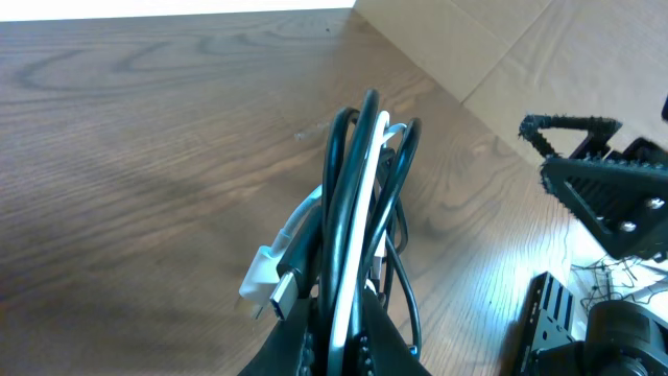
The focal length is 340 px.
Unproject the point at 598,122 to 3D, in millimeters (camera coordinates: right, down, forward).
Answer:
(233, -58, 298)

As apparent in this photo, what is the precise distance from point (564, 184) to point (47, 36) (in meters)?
0.585

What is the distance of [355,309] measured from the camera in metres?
0.078

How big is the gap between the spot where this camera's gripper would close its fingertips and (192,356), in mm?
255

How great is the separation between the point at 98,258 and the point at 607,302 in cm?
53.1

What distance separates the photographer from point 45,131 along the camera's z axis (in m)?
0.348

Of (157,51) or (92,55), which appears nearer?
(92,55)

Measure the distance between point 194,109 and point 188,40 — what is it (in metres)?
0.161

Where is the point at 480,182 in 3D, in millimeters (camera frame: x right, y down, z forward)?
(296, -13, 695)

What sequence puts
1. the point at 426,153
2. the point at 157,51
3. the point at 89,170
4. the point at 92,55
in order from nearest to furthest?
1. the point at 89,170
2. the point at 92,55
3. the point at 157,51
4. the point at 426,153

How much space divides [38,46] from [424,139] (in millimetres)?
616

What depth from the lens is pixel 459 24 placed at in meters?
0.814

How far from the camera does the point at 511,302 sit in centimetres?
51.8

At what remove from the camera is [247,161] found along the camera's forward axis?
1.467 feet

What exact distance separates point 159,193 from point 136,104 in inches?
5.40

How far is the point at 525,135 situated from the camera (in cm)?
31.9

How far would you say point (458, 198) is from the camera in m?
0.621

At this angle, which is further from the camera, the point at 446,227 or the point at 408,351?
the point at 446,227

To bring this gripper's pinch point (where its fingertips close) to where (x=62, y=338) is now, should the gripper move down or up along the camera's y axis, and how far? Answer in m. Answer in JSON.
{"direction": "down", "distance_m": 0.082}

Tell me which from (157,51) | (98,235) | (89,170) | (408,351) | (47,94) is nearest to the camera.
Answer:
(408,351)

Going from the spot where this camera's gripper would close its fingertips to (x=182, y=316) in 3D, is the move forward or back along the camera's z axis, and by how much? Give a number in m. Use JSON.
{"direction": "forward", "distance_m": 0.209}

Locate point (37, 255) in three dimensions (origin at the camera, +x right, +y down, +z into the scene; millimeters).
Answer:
(-252, 56, 282)

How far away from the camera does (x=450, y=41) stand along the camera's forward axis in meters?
0.843

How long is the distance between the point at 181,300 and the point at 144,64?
13.41 inches

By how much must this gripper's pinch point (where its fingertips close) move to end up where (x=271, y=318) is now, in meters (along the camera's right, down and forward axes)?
(-0.064, 0.096, 0.244)

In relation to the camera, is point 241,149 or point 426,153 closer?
point 241,149

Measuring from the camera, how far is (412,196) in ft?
1.842
